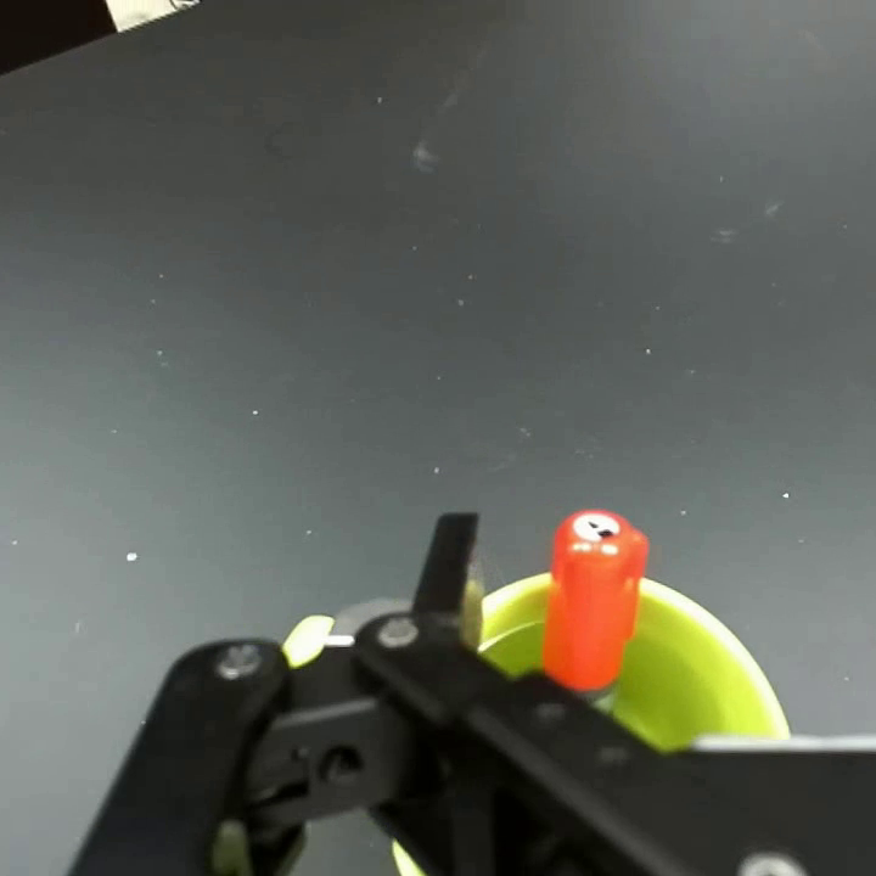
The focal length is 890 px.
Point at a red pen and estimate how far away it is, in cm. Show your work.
Position in the image: (591, 610)
Opposite edges: (548, 596), (637, 609)
Size in the image = √((637 - 548)² + (609 - 596)²) = 90 px
True size ≈ 1.9 cm
Depth = focal length · true size / size in the image = 890 · 1.9 / 90 = 18.8 cm
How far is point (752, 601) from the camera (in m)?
0.306
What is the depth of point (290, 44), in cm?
38.4
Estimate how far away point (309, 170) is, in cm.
35.8
